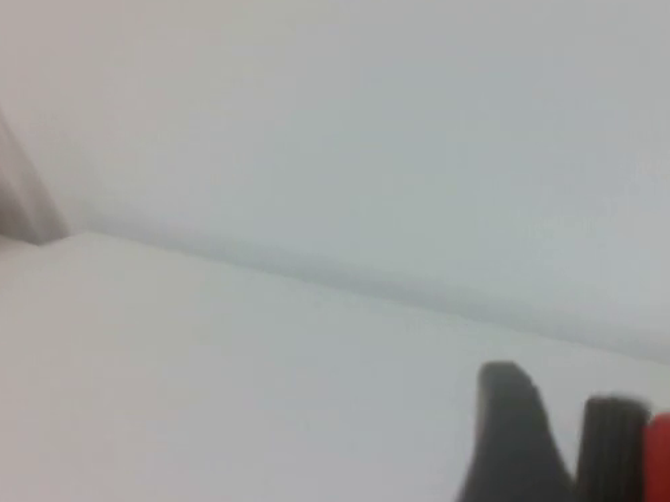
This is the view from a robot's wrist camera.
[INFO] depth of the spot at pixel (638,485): 3.2 inches
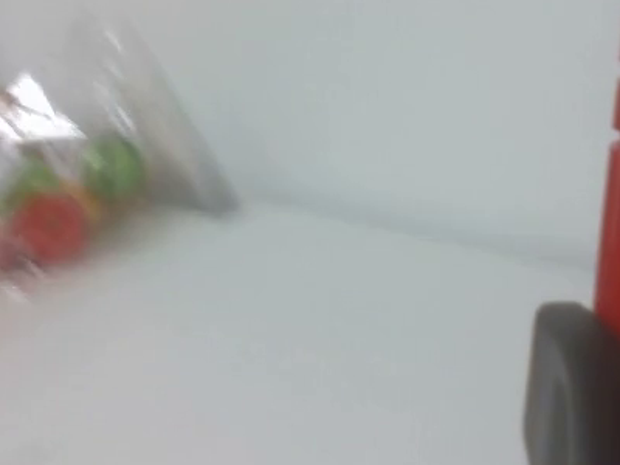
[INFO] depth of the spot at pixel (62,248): 35.5 inches
